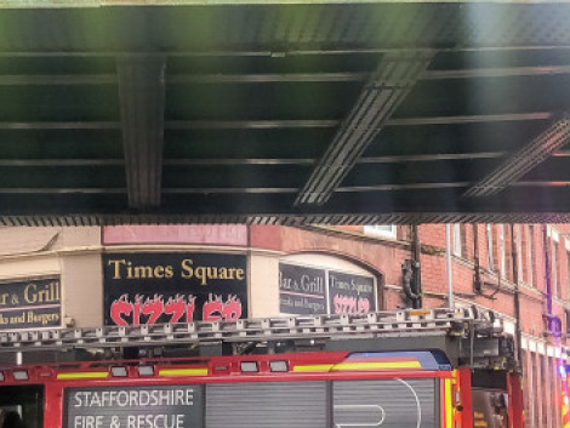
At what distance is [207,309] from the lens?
1827 cm

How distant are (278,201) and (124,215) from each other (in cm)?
179

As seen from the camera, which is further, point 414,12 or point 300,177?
point 300,177

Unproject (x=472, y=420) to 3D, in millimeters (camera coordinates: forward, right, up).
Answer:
(10198, 1571, -1735)

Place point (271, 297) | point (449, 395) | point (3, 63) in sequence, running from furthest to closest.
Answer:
point (271, 297) > point (449, 395) > point (3, 63)

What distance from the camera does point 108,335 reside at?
447 inches

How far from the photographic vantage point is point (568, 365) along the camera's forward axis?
2631cm

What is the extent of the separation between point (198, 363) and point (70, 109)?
2844mm

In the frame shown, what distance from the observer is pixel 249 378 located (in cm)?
1078

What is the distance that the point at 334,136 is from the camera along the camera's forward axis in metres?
10.3

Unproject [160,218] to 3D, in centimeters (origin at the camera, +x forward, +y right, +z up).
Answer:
(1355, -140, -5)

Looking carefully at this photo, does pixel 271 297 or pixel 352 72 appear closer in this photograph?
pixel 352 72

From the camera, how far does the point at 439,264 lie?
25414 mm

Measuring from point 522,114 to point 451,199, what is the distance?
3310mm

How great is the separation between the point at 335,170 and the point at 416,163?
0.79 meters

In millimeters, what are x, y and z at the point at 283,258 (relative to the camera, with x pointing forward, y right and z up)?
(19534, -32, -728)

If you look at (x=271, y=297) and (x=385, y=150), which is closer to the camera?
(x=385, y=150)

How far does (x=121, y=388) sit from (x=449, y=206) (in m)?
4.31

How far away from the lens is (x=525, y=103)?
9.61 meters

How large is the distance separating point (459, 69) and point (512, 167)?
3147mm

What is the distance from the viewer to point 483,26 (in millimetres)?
6969

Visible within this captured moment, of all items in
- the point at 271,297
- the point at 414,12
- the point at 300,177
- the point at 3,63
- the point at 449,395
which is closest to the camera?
the point at 414,12

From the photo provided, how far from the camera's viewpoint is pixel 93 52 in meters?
7.38
